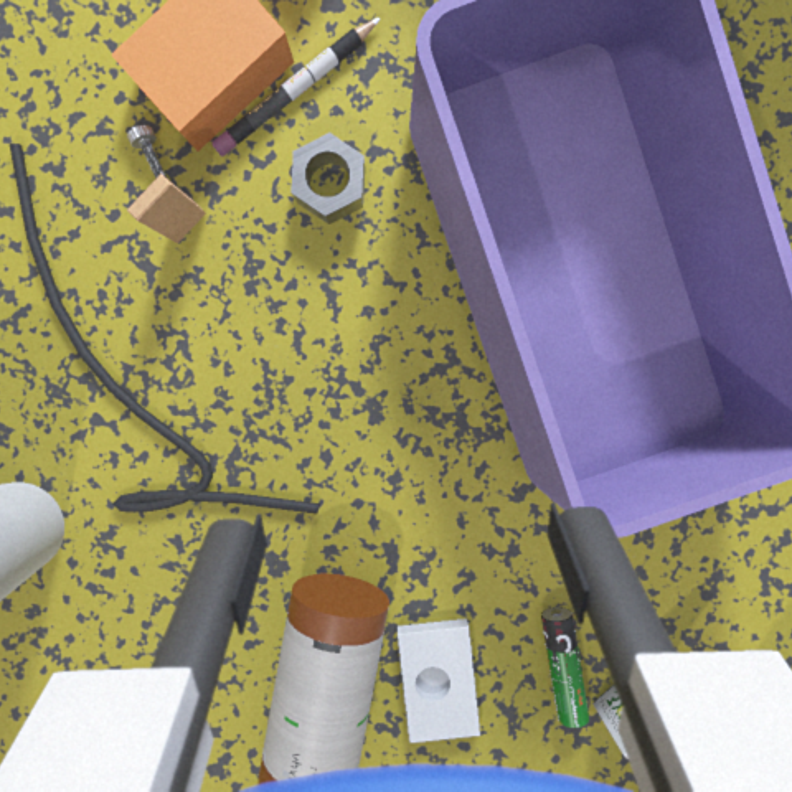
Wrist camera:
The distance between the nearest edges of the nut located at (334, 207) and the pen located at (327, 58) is 3 cm.
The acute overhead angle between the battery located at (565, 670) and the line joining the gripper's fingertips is 82 deg.
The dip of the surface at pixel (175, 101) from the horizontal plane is 0 deg.
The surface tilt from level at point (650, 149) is 89 deg.
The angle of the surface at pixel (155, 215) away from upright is 1 deg.
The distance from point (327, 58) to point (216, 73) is 6 cm.
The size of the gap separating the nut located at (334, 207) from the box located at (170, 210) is 5 cm.
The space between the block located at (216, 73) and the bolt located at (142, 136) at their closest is 1 cm.
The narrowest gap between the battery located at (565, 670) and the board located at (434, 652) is 4 cm.
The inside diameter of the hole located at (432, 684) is 2 cm.
